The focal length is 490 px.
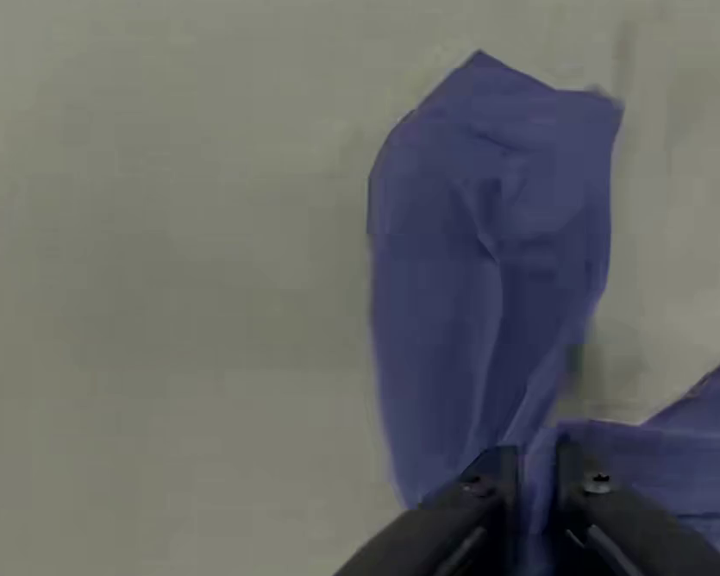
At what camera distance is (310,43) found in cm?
26.3

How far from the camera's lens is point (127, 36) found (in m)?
0.298

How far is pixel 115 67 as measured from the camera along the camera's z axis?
0.940 ft

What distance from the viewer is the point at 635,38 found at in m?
0.232

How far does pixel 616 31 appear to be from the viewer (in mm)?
236
